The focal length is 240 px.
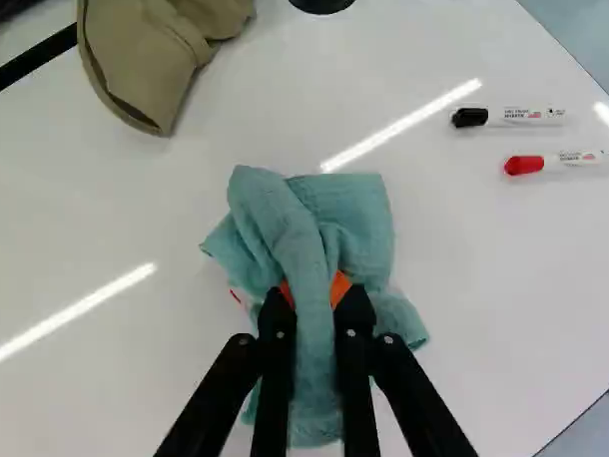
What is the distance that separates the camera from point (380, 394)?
0.189 metres

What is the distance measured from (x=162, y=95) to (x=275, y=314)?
236 mm

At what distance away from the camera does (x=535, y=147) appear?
9.03 inches

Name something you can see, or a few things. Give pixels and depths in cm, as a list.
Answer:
- green towel (354, 225): 15.6 cm

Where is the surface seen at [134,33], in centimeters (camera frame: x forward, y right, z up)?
(25.3, -17.5, 20.1)

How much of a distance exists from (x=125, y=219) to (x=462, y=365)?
1.097 feet

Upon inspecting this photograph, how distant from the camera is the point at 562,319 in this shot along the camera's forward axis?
0.192 metres

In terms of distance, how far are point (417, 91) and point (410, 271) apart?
0.190 m

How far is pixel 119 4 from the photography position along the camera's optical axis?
0.270m

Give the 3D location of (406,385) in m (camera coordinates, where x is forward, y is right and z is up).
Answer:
(0.096, 0.043, -0.067)

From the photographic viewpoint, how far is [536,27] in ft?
0.860

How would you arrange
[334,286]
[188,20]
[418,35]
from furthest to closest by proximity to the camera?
[418,35]
[188,20]
[334,286]

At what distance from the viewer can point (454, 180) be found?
227 millimetres

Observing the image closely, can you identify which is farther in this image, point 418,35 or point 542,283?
point 418,35

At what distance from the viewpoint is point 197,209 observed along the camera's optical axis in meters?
0.234

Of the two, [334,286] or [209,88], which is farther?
[209,88]

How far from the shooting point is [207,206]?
9.22 inches

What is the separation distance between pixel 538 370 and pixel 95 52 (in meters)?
0.544
